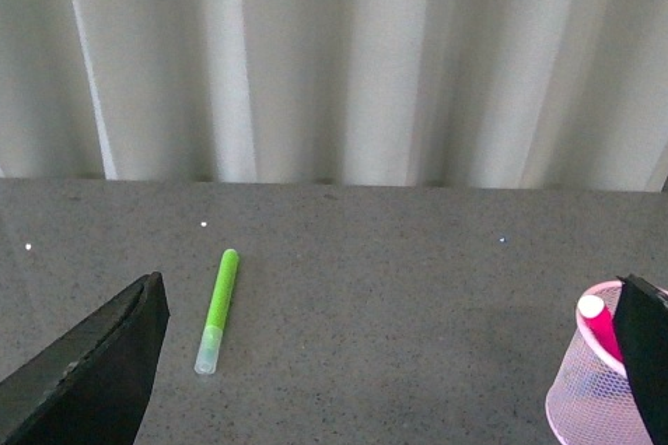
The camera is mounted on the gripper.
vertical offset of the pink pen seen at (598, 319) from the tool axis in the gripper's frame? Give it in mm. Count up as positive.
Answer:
-183
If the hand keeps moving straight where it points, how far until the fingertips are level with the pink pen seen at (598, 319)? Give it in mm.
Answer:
182
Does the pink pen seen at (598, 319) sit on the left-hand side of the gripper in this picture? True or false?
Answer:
false
